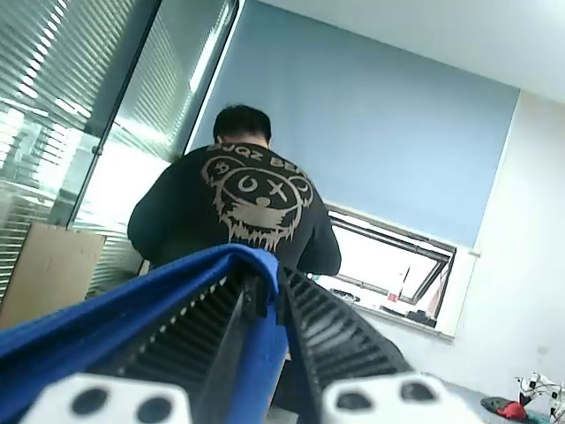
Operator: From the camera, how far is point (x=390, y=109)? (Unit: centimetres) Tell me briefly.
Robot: Looks like 312 centimeters.
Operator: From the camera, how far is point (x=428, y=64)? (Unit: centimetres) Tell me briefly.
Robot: Looks like 312 centimeters.
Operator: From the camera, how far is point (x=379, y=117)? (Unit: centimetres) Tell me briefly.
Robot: Looks like 312 centimeters.
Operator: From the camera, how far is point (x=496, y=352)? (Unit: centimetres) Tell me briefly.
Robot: Looks like 313 centimeters.
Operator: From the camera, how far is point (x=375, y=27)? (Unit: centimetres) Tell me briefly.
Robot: Looks like 301 centimeters.
